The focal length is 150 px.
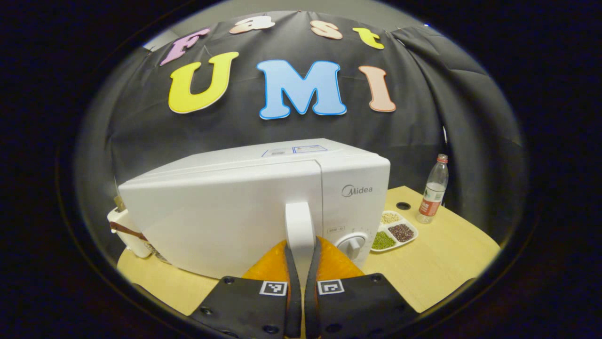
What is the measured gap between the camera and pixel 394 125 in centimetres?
60.4

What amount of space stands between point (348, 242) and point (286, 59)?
747mm

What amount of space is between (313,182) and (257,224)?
75 millimetres

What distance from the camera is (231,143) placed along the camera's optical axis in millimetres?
527

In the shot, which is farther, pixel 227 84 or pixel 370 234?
pixel 227 84

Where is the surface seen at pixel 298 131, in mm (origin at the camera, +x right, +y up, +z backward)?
(-11, 183, -566)

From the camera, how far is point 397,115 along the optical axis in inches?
23.59

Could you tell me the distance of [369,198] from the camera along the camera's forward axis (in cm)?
15.0

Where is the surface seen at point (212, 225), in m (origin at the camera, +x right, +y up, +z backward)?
(-0.099, -0.068, -0.136)

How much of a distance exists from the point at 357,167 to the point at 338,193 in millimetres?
34

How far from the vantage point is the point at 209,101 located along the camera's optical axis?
45.5cm

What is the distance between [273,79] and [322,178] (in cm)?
58.1

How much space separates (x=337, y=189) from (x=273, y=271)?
100 millimetres

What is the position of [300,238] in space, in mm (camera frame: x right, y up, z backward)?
(-1, -61, -113)

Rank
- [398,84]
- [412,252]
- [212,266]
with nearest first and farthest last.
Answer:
[212,266], [412,252], [398,84]

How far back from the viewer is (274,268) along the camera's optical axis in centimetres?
8.8

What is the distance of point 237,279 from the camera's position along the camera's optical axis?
0.066 meters

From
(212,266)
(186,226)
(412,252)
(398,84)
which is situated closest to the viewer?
(186,226)

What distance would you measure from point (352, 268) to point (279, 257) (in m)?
0.058

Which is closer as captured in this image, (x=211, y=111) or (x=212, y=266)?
(x=212, y=266)

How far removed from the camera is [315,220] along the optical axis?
0.148 meters

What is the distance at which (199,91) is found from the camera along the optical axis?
0.434 meters

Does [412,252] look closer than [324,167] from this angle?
No
